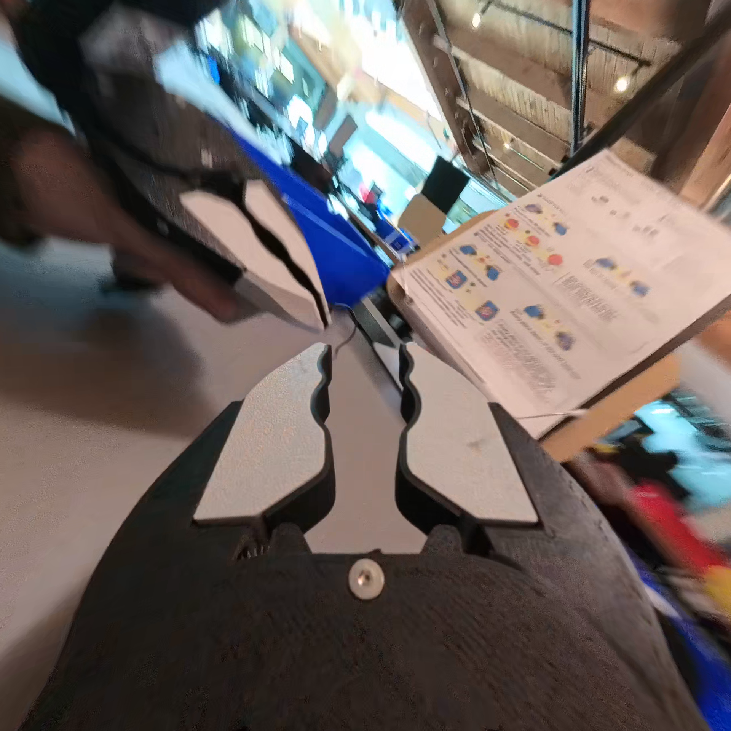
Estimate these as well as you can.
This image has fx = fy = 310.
The depth of the surface at x=523, y=247 is 443 millimetres.
The depth of the surface at x=703, y=15 is 2262 millimetres.
The depth of the surface at x=675, y=227 is 441 millimetres.
The depth of the surface at x=149, y=252 is 157 millimetres.
The depth of the surface at x=514, y=260 is 437 millimetres.
